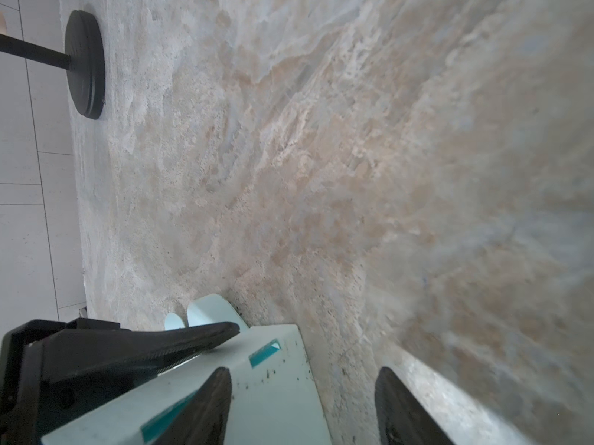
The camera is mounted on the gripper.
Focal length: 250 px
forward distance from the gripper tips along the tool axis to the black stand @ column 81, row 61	30.7 cm.
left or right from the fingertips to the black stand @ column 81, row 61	Left.
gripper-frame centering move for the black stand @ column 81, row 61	Left: 25.9 cm; up: 13.3 cm.
